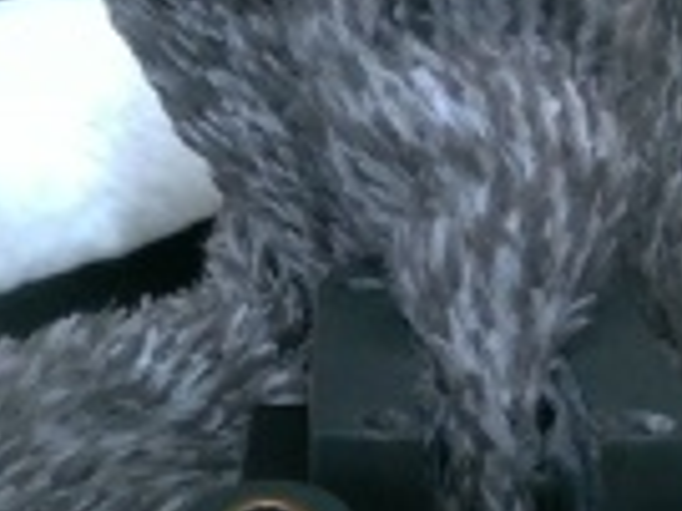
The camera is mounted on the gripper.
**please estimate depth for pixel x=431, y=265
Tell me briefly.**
Somewhere near 3.5 inches.

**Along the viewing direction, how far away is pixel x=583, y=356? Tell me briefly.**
Around 3.4 inches.

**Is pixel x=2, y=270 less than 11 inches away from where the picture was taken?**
Yes.

